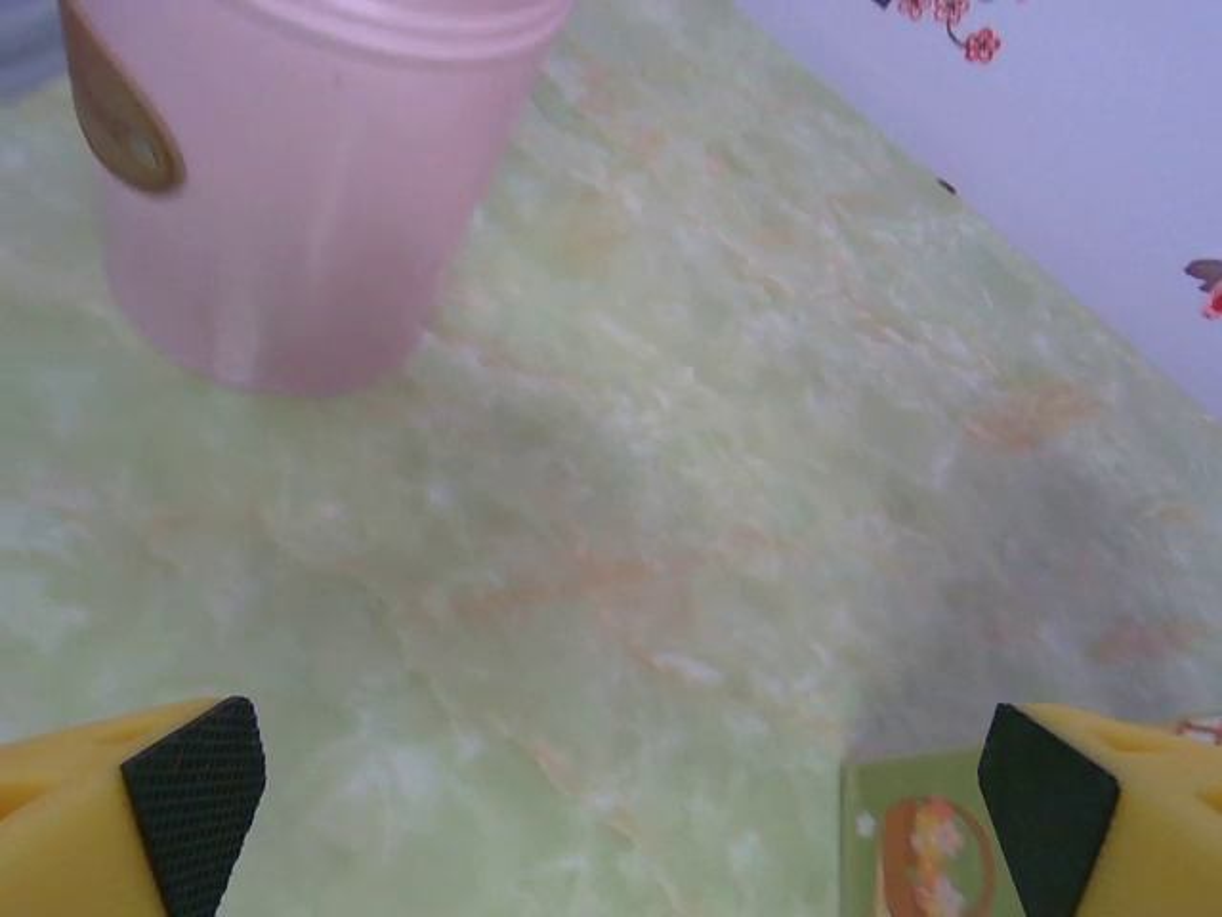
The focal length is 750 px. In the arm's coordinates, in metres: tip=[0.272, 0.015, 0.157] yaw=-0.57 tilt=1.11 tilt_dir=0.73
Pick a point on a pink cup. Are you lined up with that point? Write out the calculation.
Pink cup: pixel (287, 191)
Spot straight below the gripper: (373, 798)
Gap right in the picture: about -0.060 m
Gap up in the picture: about 0.114 m
Picture right, in the arm's axes = (cos(yaw), sin(yaw)) = (cos(-0.57), sin(-0.57)) = (0.842, -0.540)
Picture up, in the arm's axes = (-sin(yaw), cos(yaw)) = (0.540, 0.842)
Move = gap right * picture right + gap up * picture up = -0.060 * (0.842, -0.540) + 0.114 * (0.540, 0.842) = (0.011, 0.128) m
Goal = tip + move = (0.272, 0.015) + (0.011, 0.128) = (0.283, 0.143) m
Distance to move = sqrt(0.011^2 + 0.128^2) = 0.128 m
Lined up (within 0.02 m)? 0.128 >= 0.02, so no
